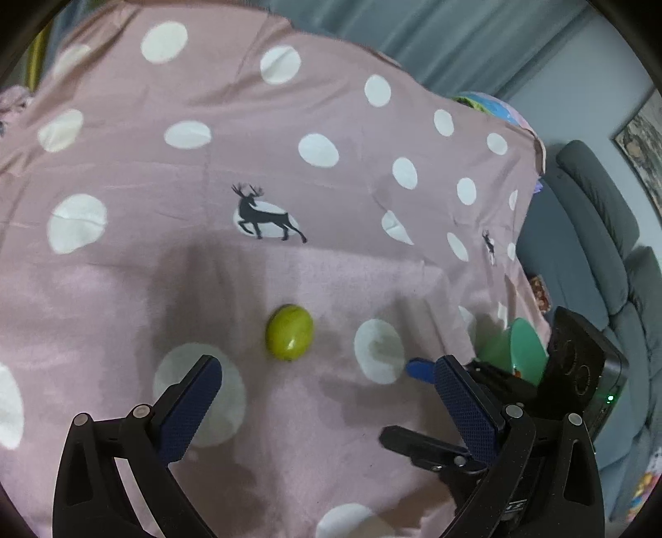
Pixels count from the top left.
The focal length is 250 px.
If a waterline drawn on the image rose steadily from its bottom edge, which of the small yellow-green fruit at (290, 327) or the printed deer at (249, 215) would it reach last?
the printed deer
Scrolling through this picture from its lower end, which of the printed deer or the small yellow-green fruit at (290, 327) do you come across first?
the small yellow-green fruit
